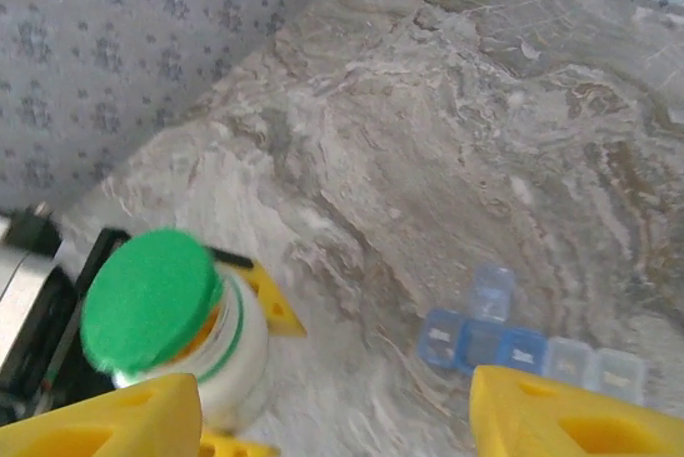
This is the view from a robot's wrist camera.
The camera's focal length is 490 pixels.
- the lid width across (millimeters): 40
